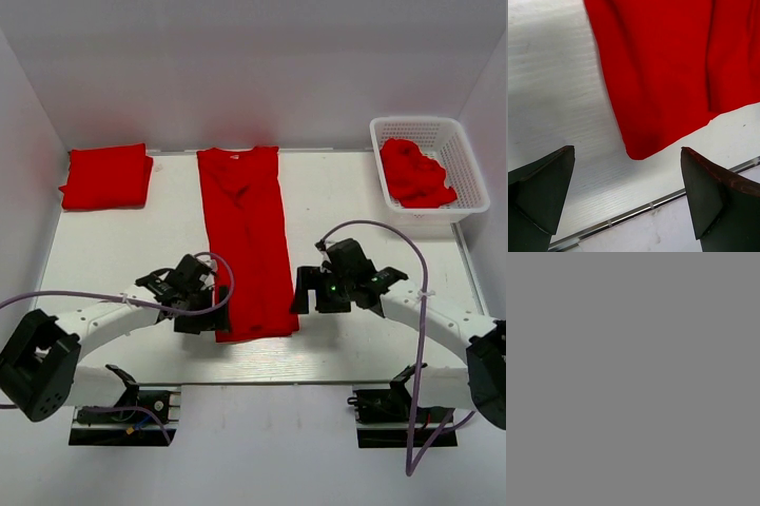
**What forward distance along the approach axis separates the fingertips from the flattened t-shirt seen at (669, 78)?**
1.9 inches.

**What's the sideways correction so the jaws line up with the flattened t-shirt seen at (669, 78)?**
Right by 1.3 inches.

